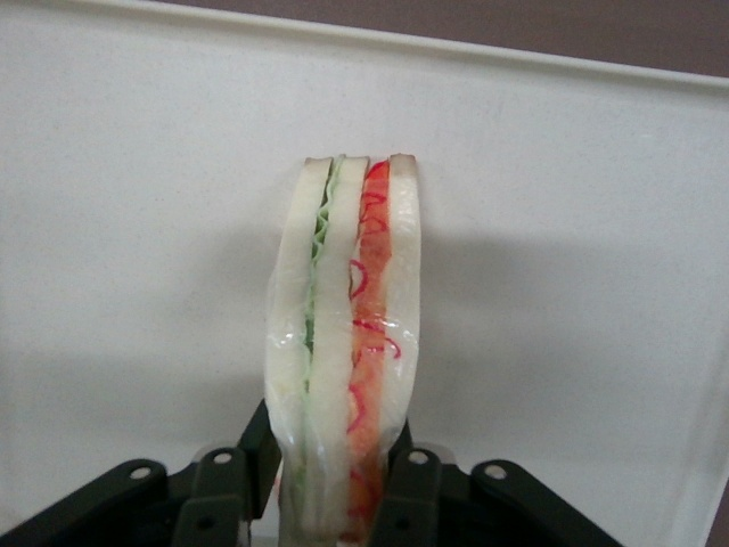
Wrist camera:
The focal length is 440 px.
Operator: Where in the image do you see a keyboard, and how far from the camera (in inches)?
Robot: Can't see any keyboard.
Operator: Given 2.2 in, is the spot at <277, 431> nearer the camera than that? Write 1 for yes and 0 for no.
Robot: 0
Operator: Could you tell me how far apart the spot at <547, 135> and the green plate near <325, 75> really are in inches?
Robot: Can't see any green plate.
Operator: whats closer to the camera the triangular white-bread sandwich or the spot at <104, 282>
Robot: triangular white-bread sandwich
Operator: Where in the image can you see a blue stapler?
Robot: No blue stapler in this image.
